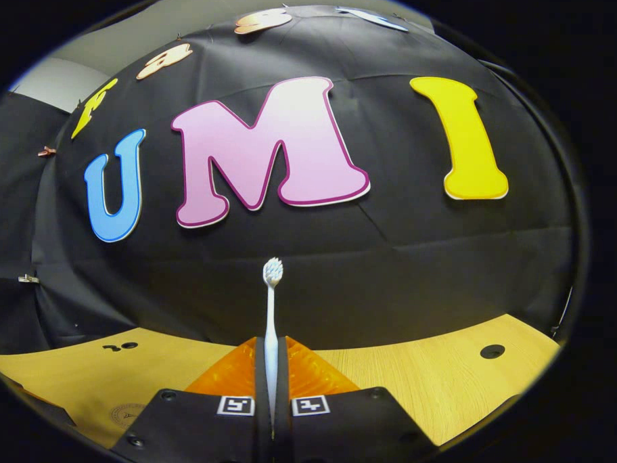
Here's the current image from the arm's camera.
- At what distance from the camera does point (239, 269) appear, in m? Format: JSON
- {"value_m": 0.373}
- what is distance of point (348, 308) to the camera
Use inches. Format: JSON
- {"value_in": 14.0}
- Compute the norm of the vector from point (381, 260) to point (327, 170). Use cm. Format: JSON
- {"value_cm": 18.2}
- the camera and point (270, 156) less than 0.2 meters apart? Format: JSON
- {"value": false}
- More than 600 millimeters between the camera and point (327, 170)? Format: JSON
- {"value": false}
